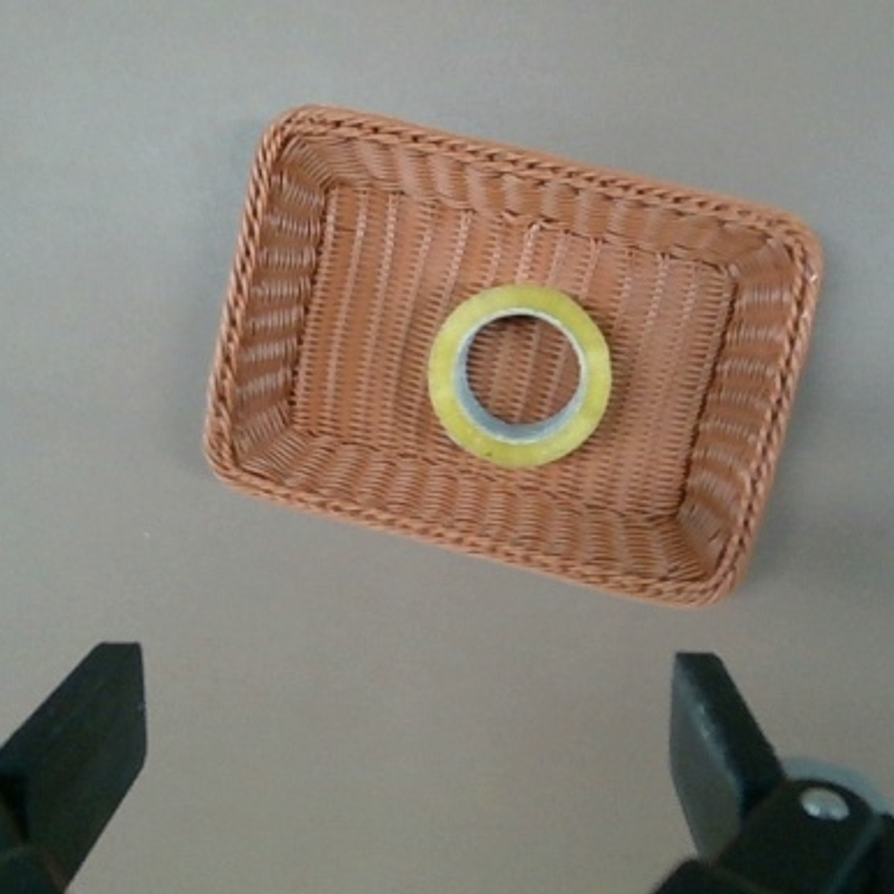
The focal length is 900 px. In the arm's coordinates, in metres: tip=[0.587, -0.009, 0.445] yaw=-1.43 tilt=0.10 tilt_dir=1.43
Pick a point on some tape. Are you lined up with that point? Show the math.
Tape: at (538, 443)
Going straight down, the gripper lands at: (517, 414)
Offset right in the image ≈ 0.015 m
Offset up in the image ≈ -0.011 m
Image right, in the arm's axes = (cos(yaw), sin(yaw)) = (cos(-1.43), sin(-1.43)) = (0.140, -0.990)
Image up, in the arm's axes = (-sin(yaw), cos(yaw)) = (0.990, 0.140)
Move = offset right × image right + offset up × image up = 0.015 × (0.140, -0.990) + (-0.011) × (0.990, 0.140) = (-0.009, -0.016) m
Target = tip + move = (0.587, -0.009) + (-0.009, -0.016) = (0.578, -0.025) m
Distance to move = √((-0.009)² + (-0.016)²) = 0.018 m
Lined up (within 0.02 m)? 0.018 < 0.02, so yes
